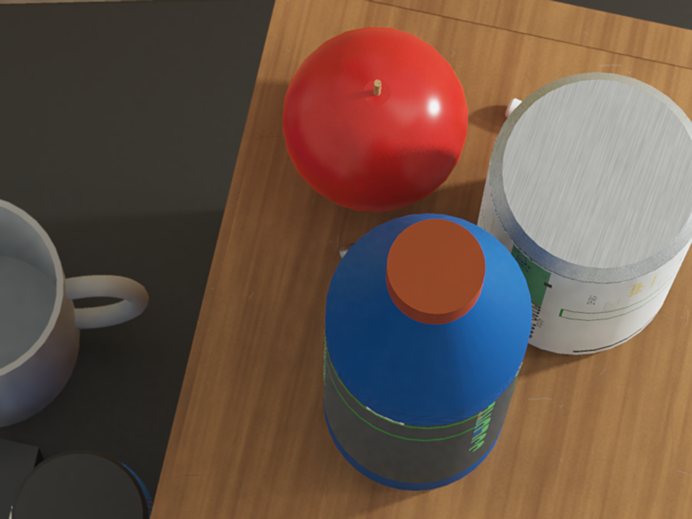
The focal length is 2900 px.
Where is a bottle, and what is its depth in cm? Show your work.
Location: (422, 349)
Edge pixels: (325, 326), (516, 377)
Size in pixels = √((516 − 325)² + (377 − 326)²) = 198 px
True size ≈ 6.5 cm
Distance from the camera = focal length × true size ÷ size in pixels = 2900 × 6.5 ÷ 198 = 95.2 cm
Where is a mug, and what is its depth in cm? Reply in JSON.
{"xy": [34, 310], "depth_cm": 142.0}
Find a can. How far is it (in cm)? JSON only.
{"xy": [592, 206], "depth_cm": 96.5}
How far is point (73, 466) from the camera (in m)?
1.290
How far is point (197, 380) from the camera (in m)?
1.061
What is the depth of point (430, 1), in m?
1.101
